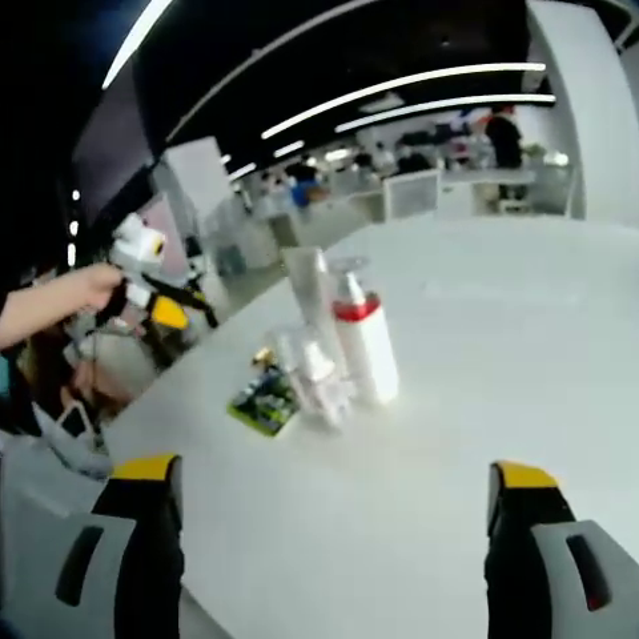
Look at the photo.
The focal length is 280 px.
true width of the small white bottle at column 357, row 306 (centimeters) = 4.6
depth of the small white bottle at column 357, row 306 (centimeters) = 25.0
